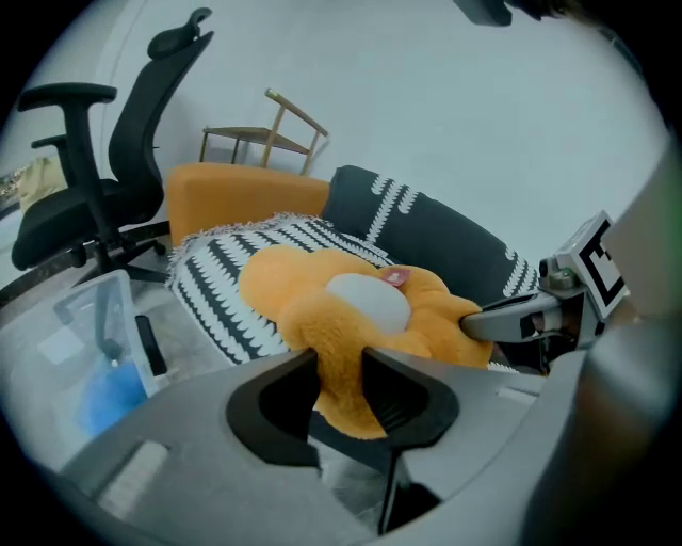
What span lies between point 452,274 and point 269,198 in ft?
2.11

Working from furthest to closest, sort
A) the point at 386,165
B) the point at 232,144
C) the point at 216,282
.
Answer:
1. the point at 232,144
2. the point at 386,165
3. the point at 216,282

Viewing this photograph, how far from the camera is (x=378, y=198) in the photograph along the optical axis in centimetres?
57.0

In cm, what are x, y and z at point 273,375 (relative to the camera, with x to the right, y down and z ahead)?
(-2.9, 4.4, 5.8)

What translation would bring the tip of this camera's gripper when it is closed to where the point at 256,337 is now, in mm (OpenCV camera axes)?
(-125, 36, 85)

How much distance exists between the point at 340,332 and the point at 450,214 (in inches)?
23.69

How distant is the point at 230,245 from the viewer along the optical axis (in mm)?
304

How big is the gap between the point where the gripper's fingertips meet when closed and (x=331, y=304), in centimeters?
3.6

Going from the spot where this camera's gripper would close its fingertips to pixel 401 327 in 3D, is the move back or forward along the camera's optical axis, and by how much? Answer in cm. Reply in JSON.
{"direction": "forward", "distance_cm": 3.2}

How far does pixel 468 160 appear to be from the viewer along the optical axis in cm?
43.6

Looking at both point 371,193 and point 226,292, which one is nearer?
point 226,292

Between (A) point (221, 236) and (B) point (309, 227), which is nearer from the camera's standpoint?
(A) point (221, 236)

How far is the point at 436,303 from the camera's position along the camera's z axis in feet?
0.51

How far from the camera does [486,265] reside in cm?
46.0

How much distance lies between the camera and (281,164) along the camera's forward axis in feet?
2.53

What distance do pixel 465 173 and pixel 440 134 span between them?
176 mm

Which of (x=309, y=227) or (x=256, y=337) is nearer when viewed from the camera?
(x=256, y=337)

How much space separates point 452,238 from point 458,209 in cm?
13.2

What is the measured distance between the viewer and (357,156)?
611mm

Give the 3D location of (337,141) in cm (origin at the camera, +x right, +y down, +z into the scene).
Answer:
(-2.4, -59.9, 62.1)

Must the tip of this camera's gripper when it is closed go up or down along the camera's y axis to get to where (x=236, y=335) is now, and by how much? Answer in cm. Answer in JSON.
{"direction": "down", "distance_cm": 3.5}

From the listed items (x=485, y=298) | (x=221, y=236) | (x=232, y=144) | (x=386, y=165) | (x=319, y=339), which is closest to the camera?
(x=319, y=339)

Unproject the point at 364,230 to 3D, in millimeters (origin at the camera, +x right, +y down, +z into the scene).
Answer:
(87, -159, 611)

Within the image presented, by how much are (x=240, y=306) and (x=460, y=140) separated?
833 mm

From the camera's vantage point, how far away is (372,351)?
0.09 metres

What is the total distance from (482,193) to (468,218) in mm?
110

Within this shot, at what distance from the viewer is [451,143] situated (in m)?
0.44
